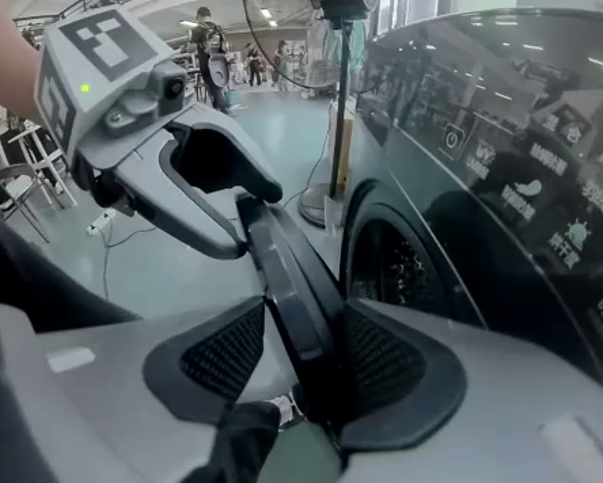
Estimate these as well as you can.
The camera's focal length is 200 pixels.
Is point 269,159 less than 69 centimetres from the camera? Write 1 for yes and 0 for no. 0
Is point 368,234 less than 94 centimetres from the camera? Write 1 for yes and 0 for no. 1
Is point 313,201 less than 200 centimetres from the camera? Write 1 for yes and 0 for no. 1
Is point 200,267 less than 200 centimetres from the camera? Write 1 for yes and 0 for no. 1
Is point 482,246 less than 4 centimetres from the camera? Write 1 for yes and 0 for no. 0
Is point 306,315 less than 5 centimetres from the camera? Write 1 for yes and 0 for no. 0
